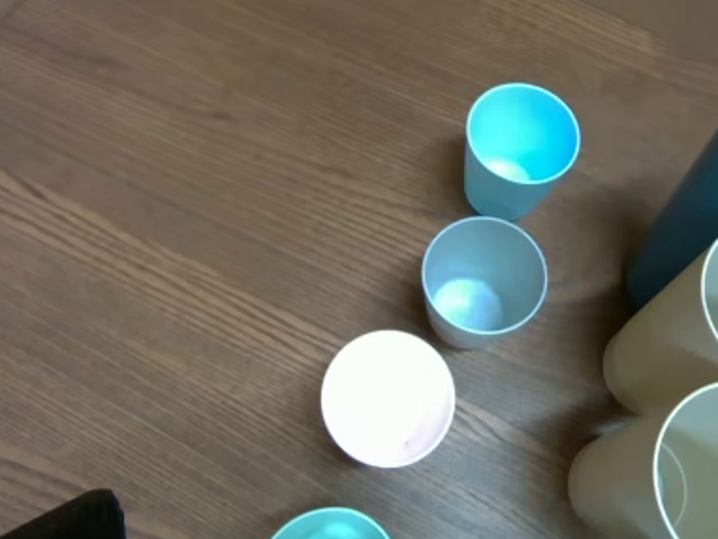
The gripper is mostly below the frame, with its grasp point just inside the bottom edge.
**Question:** Question for the scene: gripper goes 240 millimeters ahead in its facing direction — is the grey-blue cup located at (483, 260) still beyond it? Yes or no?
**Answer:** yes

**Question:** In the left-right direction, how far is the grey-blue cup located at (483, 260) from the fingers? Measure in millimeters.
**Answer:** 38 millimeters to the right

